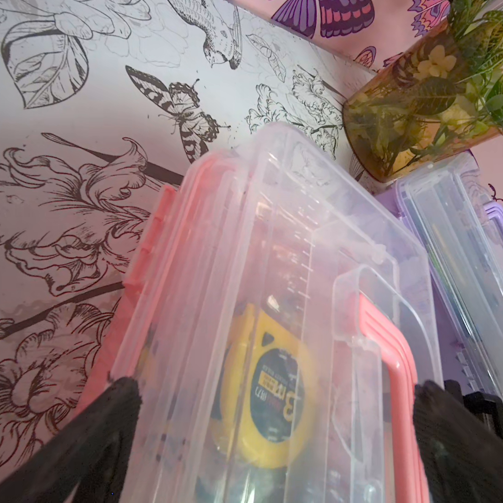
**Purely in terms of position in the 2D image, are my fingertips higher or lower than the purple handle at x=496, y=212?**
Lower

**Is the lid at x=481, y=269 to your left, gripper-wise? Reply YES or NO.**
NO

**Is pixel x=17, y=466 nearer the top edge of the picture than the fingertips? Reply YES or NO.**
NO

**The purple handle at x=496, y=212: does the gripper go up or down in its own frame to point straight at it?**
Down

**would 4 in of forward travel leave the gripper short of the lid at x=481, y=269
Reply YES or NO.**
YES

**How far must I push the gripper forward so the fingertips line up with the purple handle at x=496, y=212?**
Roughly 11.0 in

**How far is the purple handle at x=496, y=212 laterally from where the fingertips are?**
10.5 in to the right

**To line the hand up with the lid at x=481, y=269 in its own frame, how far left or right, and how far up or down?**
8.5 in to the right / 4.0 in down

